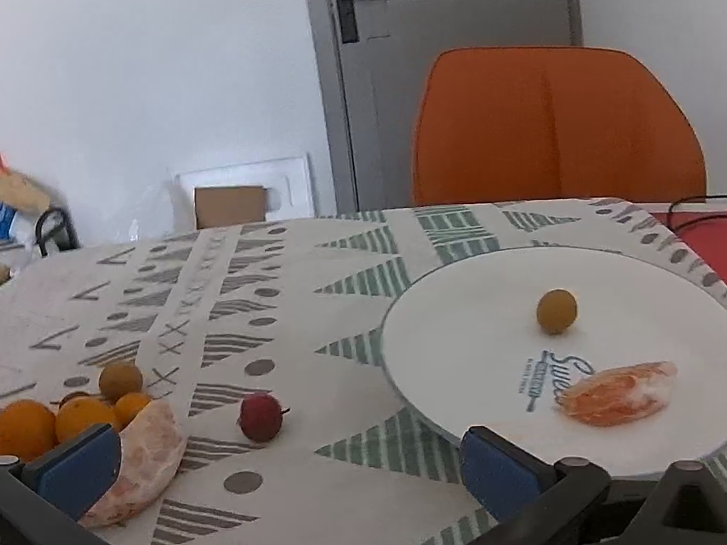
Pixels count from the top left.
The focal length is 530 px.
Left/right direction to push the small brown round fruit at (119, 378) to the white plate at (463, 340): right.
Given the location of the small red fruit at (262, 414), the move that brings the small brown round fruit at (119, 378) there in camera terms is 3.5 in to the right, 0.4 in down and 1.8 in back.
